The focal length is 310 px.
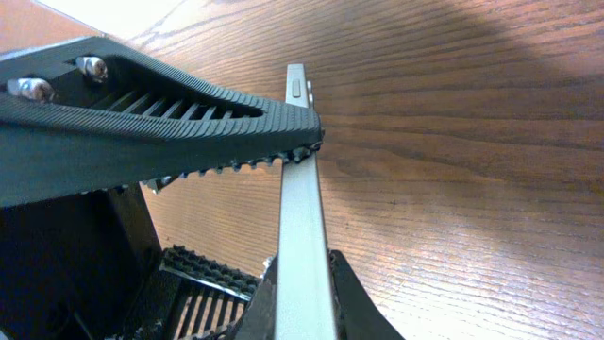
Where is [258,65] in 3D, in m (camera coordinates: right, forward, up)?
(-0.043, 0.321, 0.108)

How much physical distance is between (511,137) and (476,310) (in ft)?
0.31

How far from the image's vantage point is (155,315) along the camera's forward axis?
0.12 meters

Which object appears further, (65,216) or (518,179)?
(518,179)

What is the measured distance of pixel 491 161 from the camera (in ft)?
0.55

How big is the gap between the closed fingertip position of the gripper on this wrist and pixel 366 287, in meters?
0.12

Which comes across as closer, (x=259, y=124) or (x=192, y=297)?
(x=259, y=124)

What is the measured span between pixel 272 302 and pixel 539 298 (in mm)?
145

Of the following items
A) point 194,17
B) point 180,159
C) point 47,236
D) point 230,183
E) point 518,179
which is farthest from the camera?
point 194,17

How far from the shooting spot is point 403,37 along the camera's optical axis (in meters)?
0.22

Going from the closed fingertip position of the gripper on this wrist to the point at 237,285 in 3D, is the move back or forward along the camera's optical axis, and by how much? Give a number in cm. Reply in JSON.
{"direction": "forward", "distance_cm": 4.3}

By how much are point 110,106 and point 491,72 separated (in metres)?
0.19

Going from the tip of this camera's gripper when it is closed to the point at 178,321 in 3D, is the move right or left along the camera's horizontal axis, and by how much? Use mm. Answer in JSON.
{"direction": "left", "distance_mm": 50}

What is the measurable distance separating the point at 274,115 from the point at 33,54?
58 millimetres

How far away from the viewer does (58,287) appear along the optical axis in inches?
3.41

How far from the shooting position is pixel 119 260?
120 millimetres

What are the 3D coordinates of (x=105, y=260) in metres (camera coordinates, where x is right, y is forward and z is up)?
(-0.072, 0.113, -0.034)

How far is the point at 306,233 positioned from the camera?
0.275 ft

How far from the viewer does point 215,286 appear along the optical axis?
13.6 centimetres

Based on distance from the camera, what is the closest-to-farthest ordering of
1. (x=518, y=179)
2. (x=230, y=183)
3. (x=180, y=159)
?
1. (x=180, y=159)
2. (x=518, y=179)
3. (x=230, y=183)

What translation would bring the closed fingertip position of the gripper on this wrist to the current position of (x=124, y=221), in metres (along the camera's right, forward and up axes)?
(-0.068, 0.024, 0.014)

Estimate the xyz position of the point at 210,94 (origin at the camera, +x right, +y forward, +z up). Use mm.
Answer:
(-22, 78, 19)

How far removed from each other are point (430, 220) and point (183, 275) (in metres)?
0.14

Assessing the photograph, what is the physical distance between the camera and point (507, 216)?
0.16 meters

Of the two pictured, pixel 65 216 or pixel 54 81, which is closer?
pixel 54 81

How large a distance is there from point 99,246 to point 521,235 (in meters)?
0.19

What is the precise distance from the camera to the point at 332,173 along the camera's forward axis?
23.4cm
